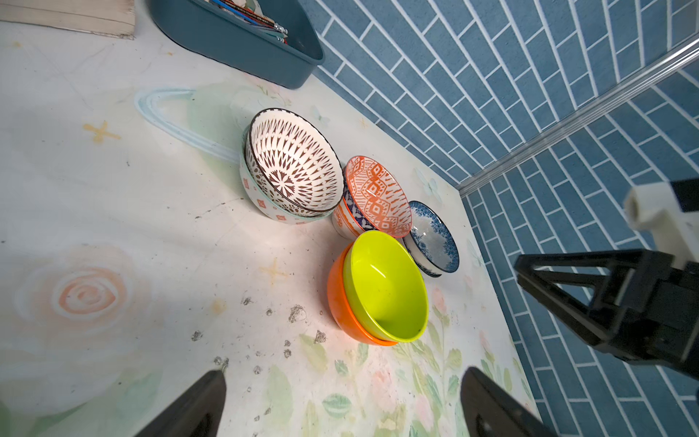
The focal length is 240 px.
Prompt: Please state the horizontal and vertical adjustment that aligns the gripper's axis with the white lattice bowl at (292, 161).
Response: 61 mm to the left, 26 mm up

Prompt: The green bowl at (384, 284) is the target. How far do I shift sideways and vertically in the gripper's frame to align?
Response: 53 mm to the right, 100 mm down

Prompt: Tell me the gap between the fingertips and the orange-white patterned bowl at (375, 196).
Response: 304 mm

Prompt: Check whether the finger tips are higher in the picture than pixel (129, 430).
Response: yes

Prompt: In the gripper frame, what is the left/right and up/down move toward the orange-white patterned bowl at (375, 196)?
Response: 51 mm to the right, 34 mm down

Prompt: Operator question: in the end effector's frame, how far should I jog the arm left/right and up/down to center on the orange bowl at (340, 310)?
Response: 1 mm to the left, 83 mm down

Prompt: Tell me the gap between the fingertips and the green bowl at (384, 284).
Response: 213 mm

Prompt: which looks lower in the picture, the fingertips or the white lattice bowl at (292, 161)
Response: the fingertips

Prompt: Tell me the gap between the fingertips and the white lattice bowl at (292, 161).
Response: 252 mm

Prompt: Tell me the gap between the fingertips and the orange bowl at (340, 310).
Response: 147 mm

